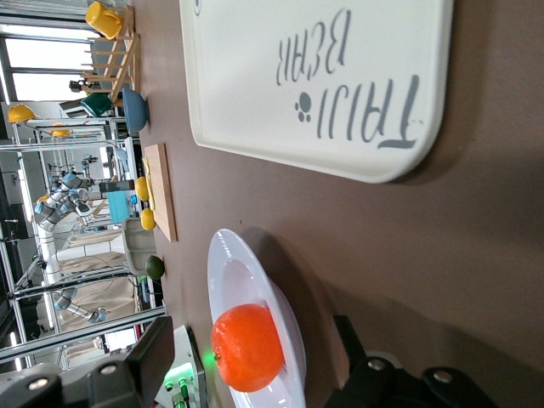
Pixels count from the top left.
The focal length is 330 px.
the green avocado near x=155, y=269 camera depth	1.169 m.
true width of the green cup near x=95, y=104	0.081 m.
